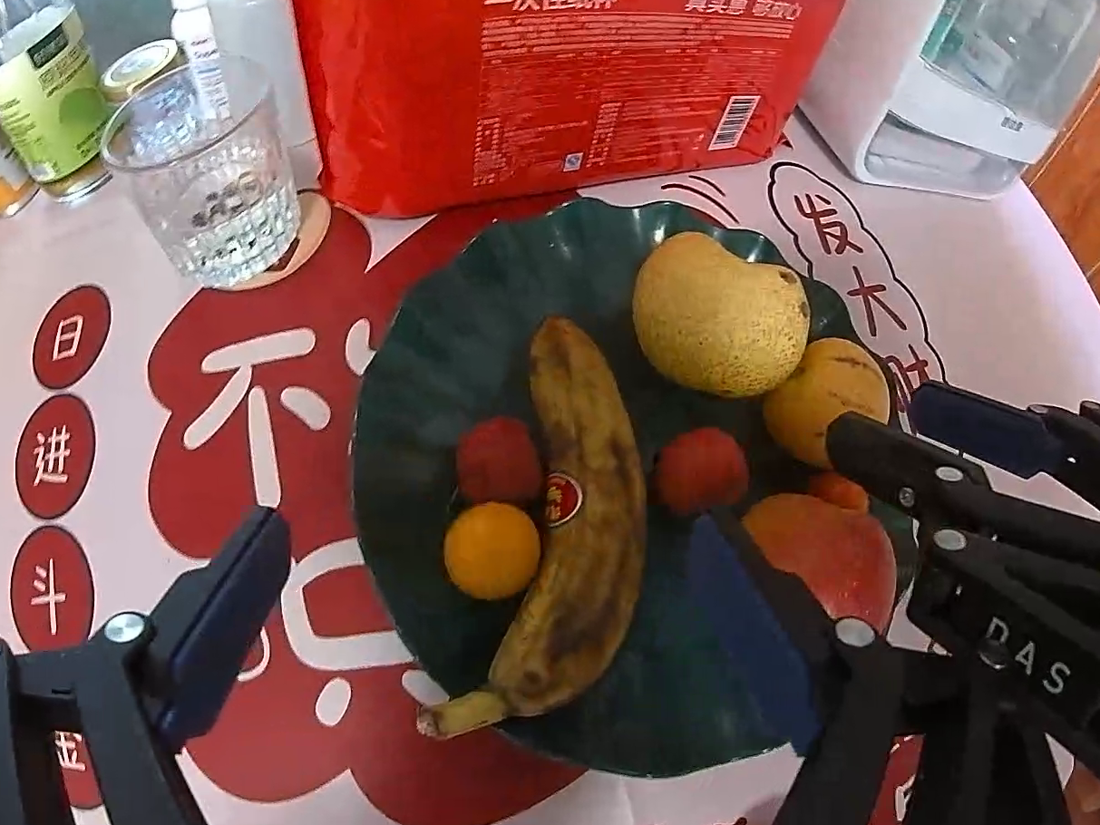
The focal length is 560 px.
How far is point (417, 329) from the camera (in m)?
0.217
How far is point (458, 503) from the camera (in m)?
0.193
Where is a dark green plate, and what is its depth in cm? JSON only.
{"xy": [452, 296], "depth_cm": 22.6}
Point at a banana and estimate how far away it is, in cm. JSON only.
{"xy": [583, 522], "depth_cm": 16.6}
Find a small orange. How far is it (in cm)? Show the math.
Pixel: (492, 551)
Opposite edges: (442, 552), (540, 552)
Size in the image = 540 − 442 = 98 px
Actual size ≈ 3.0 cm
Distance from the camera = focal length × actual size ÷ size in the image = 560 × 3.0 ÷ 98 = 17.1 cm
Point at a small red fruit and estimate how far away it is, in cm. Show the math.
Pixel: (499, 461)
Opposite edges: (456, 461), (540, 461)
Size in the image = 540 − 456 = 84 px
Actual size ≈ 2.8 cm
Distance from the camera = focal length × actual size ÷ size in the image = 560 × 2.8 ÷ 84 = 18.7 cm
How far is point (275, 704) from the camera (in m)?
0.167
